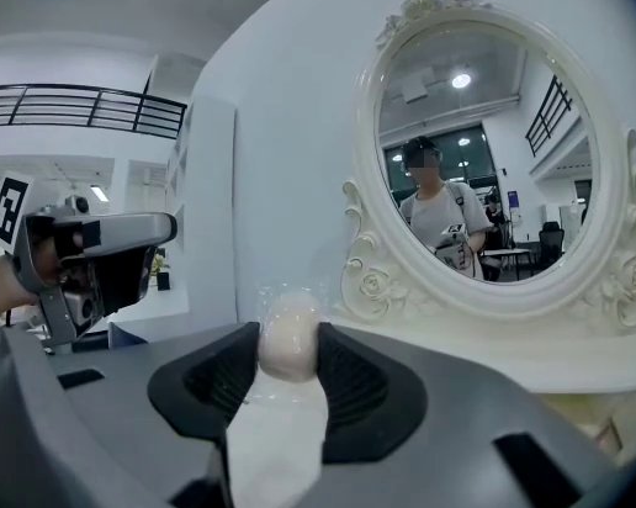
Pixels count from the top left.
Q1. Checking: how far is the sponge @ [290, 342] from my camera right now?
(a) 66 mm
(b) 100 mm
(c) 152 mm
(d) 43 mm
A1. (b)

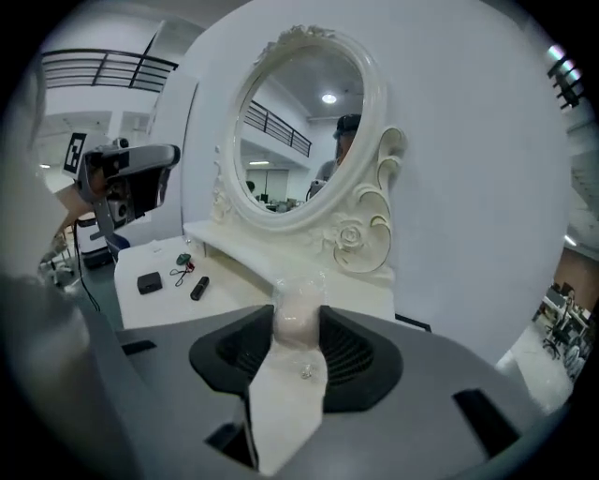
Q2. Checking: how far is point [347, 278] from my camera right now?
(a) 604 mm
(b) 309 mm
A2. (b)

